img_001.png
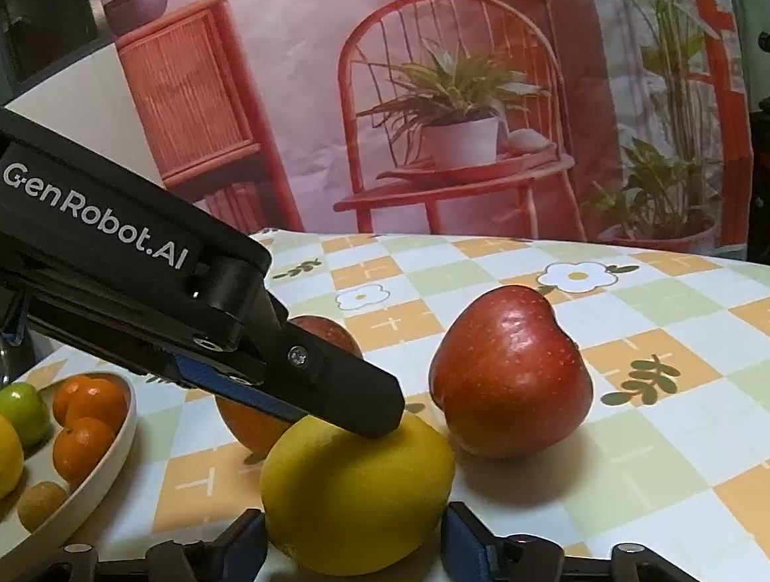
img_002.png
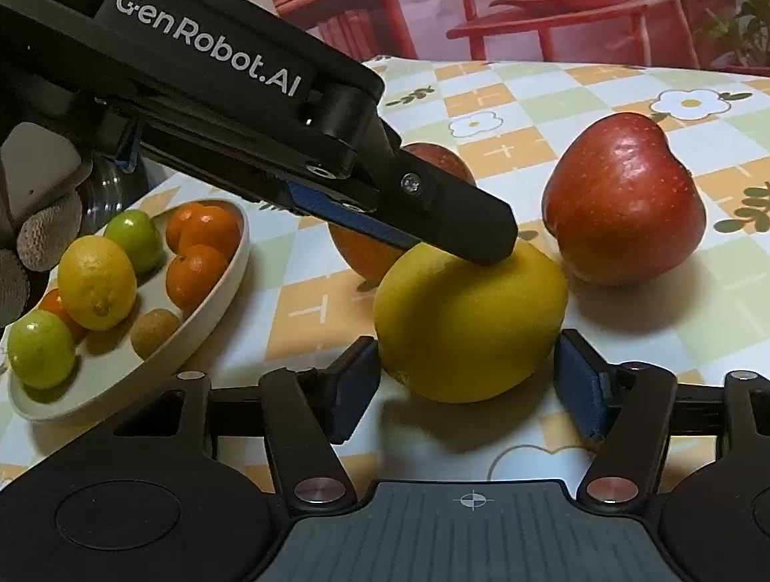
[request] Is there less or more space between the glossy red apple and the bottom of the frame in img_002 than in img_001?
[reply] More.
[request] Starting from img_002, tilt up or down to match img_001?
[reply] Up.
